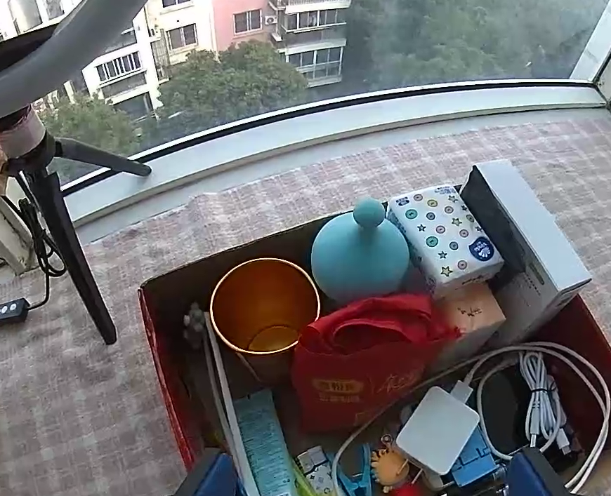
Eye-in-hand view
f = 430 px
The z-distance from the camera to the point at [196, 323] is 0.304 metres.
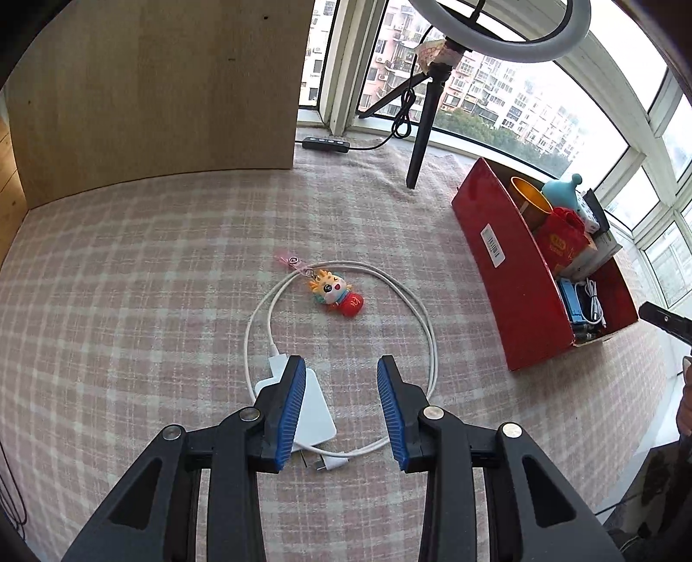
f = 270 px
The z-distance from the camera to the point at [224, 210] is 0.262 metres.
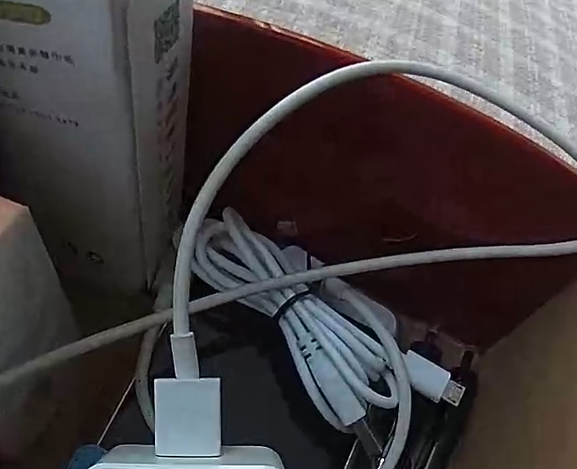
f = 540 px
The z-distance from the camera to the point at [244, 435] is 0.144 metres.
